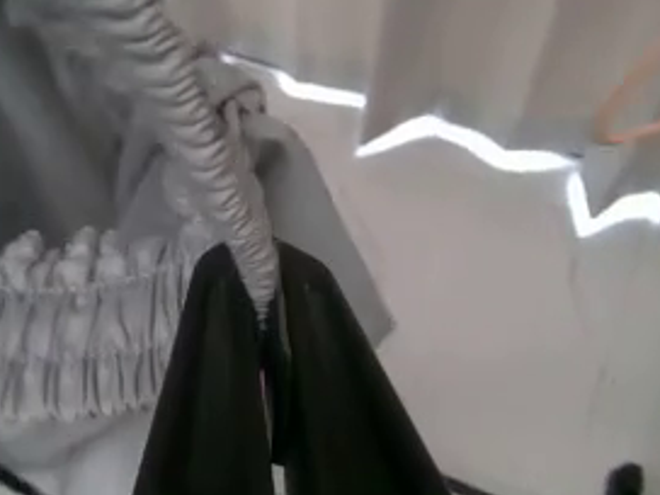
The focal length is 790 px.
In camera coordinates, point column 420, row 243 has a depth of 133 cm.
In camera coordinates, point column 622, row 8 has a depth of 116 cm.
In camera coordinates, point column 457, row 384 has a depth of 121 cm.
In camera coordinates, point column 413, row 234 has a depth of 134 cm.
